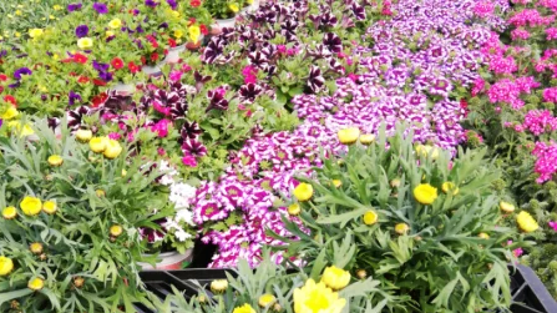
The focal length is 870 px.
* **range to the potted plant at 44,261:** 94 cm.
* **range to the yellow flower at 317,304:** 75 cm.
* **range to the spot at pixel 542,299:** 109 cm.
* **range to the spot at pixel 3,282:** 91 cm.
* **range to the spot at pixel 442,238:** 92 cm.
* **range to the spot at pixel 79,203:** 96 cm.
